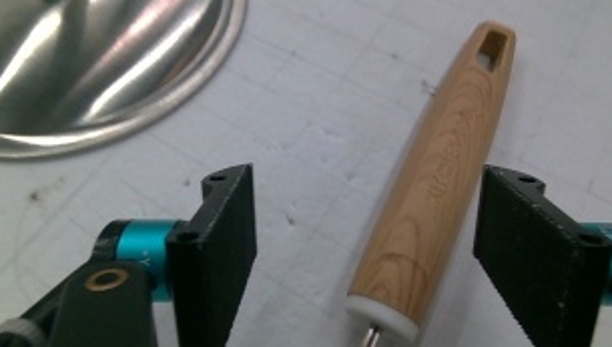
What's the range from the camera to the handle @ (440, 177) in millimeters? Leave out the unit. -> 128
Give me the depth of the spot at pixel (223, 51). [millimeters] Leave out the unit. -> 178
In terms of depth, which comes first from the camera: the spot at pixel (454, 307) or the spot at pixel (225, 135)? -> spot at pixel (454, 307)
How far back from the lens is the spot at pixel (602, 107) in millimeters? Leave out the unit. -> 158
Quick one: depth of the spot at pixel (7, 261) in millimeters? Leave out the unit. -> 143
Please estimate how far the spot at pixel (454, 307) lies from the handle @ (440, 177). [millimeters] Leave out the unit. -> 39
How much distance separates the camera from the spot at pixel (586, 127) in millimeters? Leave out the unit. -> 154
